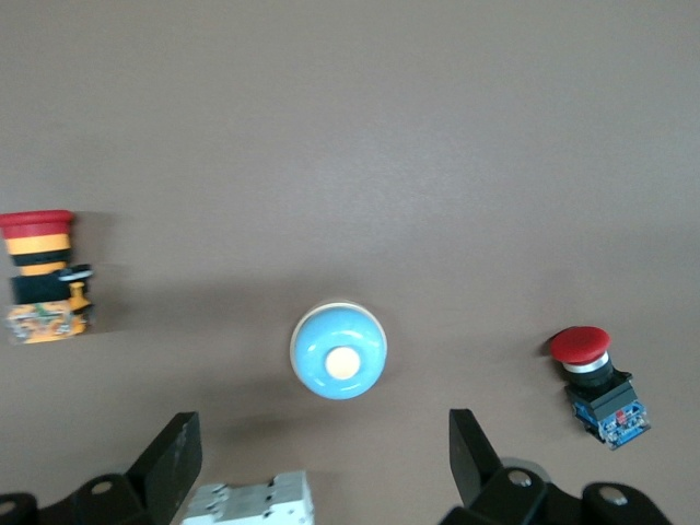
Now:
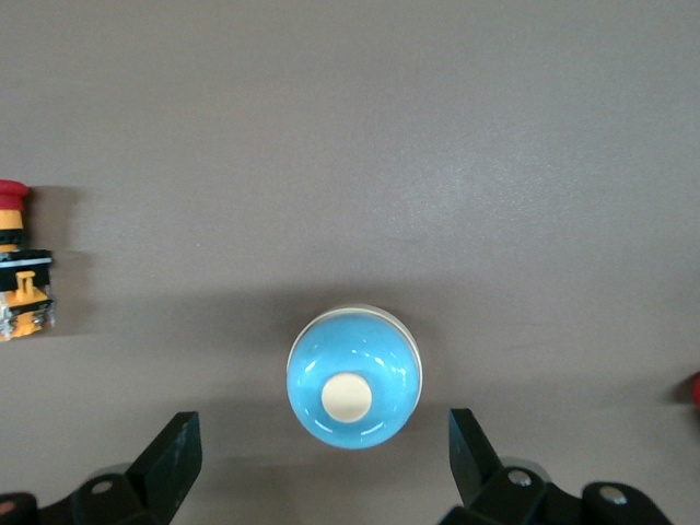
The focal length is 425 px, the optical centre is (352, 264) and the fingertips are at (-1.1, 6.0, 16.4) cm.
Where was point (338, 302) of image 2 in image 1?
[324, 299]
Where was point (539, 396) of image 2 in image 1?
[461, 356]
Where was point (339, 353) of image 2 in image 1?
[334, 335]
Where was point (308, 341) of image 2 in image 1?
[309, 328]
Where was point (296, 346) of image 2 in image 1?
[299, 331]
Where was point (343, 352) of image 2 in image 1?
[337, 334]
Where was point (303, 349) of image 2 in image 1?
[306, 333]
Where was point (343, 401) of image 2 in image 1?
[341, 366]
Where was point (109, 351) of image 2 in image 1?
[143, 342]
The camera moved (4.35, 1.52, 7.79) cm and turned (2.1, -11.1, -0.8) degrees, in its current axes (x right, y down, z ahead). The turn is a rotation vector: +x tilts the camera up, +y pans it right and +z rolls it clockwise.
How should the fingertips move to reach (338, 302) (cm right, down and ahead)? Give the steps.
In image 1: (324, 299)
Lens distortion: small
Without the rotation = (324, 299) rotated by (-2.1, 11.1, 0.8) degrees = (406, 315)
Shift in x = 406 - 338 = 68 px
Pixels from centre = 406 - 352 = 54 px
Depth = (focal length · move right - pixels from centre · move ahead) / shift = (425 · 4.35 - 54 · 7.79) / 68 = (1848.75 - 420.66) / 68 = 1428.09 / 68 = 21.0 cm
Right of the camera = (x - centre x) · depth / focal length = (338 - 352) · 21.0 / 425 = -0.7 cm
Down from the camera = (y - centre y) · depth / focal length = (302 - 264) · 21.0 / 425 = 1.9 cm
From the fingertips = (right, down, depth) - fingertips = (-0.7, 1.9, 21.0) - (-1.1, 6.0, 16.4) = (0.4, -4.1, 4.6) cm
Between the fingers? no
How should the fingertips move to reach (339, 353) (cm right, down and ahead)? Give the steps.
In image 1: (334, 335)
Lens distortion: small
Without the rotation = (334, 335) rotated by (-2.1, 11.1, 0.8) degrees = (416, 352)
Shift in x = 416 - 339 = 77 px
Pixels from centre = 416 - 352 = 64 px
Depth = (focal length · move right - pixels from centre · move ahead) / shift = (425 · 4.35 - 64 · 7.79) / 77 = (1848.75 - 498.56) / 77 = 1350.19 / 77 = 17.5 cm
Right of the camera = (x - centre x) · depth / focal length = (339 - 352) · 17.5 / 425 = -0.5 cm
Down from the camera = (y - centre y) · depth / focal length = (353 - 264) · 17.5 / 425 = 3.7 cm
From the fingertips = (right, down, depth) - fingertips = (-0.5, 3.7, 17.5) - (-1.1, 6.0, 16.4) = (0.6, -2.3, 1.1) cm
Between the fingers? no
